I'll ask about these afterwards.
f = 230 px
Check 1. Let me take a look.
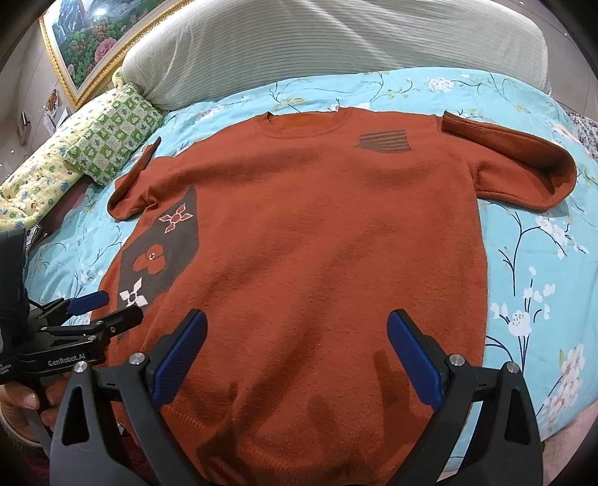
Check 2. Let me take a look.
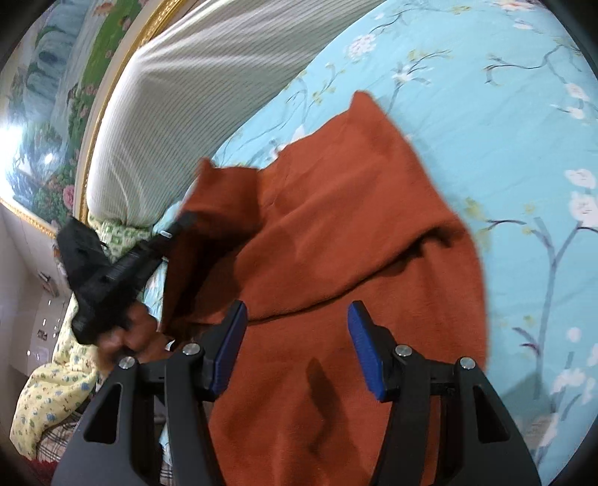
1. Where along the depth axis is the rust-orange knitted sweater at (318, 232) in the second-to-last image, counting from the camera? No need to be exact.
216 millimetres
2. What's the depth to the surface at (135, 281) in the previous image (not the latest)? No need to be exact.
236 millimetres
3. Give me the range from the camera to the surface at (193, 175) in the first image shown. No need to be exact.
311 millimetres
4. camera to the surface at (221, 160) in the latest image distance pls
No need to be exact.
464 millimetres
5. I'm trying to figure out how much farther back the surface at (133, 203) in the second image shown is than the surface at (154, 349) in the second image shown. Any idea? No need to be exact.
431 millimetres
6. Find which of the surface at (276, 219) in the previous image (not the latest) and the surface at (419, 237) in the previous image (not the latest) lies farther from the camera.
the surface at (276, 219) in the previous image (not the latest)
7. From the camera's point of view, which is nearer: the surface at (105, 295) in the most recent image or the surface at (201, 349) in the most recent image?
the surface at (201, 349) in the most recent image
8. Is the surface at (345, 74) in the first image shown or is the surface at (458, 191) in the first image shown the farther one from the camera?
the surface at (345, 74) in the first image shown
